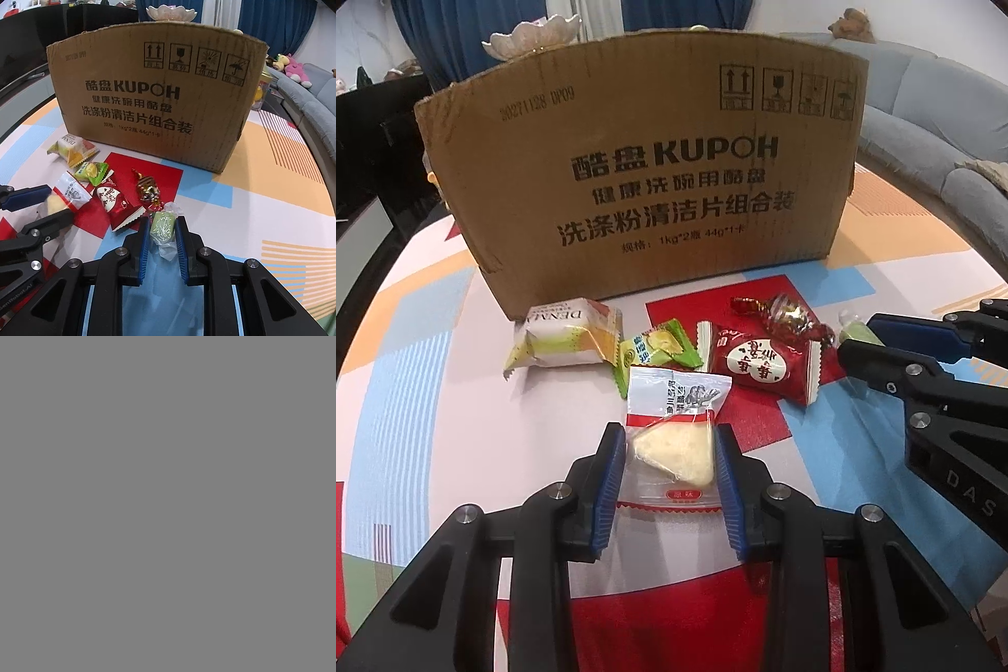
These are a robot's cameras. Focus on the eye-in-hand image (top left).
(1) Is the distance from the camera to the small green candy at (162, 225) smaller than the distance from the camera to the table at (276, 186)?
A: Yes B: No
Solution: A
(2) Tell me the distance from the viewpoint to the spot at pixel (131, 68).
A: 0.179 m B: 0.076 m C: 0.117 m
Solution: C
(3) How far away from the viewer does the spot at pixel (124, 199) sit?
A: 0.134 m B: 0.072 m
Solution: A
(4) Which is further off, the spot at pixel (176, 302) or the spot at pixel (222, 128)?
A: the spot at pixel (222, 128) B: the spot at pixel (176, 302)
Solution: A
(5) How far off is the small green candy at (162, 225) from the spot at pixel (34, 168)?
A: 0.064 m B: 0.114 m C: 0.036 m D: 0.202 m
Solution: D
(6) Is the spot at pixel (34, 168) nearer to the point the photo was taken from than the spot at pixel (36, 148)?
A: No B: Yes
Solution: B
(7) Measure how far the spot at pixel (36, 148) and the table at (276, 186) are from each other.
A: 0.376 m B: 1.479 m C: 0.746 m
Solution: A
